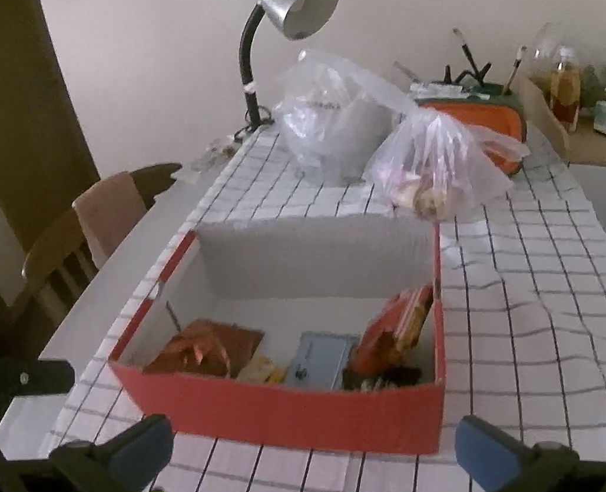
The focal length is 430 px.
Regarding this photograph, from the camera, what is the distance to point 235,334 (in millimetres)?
356

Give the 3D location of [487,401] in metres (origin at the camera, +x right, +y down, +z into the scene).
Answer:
(0.173, 0.141, 0.366)

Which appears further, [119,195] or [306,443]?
[119,195]

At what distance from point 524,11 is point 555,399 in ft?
2.975

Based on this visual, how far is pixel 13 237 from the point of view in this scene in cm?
198.5

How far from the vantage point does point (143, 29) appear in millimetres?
1037

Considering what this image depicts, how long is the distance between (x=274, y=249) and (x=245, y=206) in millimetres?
274

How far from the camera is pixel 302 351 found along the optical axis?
412mm

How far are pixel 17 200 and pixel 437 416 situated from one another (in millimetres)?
2387

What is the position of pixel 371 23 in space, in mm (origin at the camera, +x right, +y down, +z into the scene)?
(157, -539, 949)

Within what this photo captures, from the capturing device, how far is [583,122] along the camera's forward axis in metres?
0.817

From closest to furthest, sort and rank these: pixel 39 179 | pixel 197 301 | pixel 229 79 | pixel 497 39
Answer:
1. pixel 197 301
2. pixel 497 39
3. pixel 229 79
4. pixel 39 179

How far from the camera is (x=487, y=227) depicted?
23.21 inches

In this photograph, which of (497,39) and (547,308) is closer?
(547,308)

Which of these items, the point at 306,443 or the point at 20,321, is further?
the point at 20,321

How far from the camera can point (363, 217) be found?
1.494 ft

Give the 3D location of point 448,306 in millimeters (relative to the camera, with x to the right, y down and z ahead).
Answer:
(166, 67, 479)

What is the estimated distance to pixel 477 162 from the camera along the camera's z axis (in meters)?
0.559

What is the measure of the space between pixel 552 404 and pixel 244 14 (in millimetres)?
1040

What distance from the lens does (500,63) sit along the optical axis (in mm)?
925

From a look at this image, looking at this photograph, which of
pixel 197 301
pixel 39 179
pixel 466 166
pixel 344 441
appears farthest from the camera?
pixel 39 179

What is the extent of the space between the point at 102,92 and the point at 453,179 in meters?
1.063

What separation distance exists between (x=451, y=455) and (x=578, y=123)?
839 millimetres
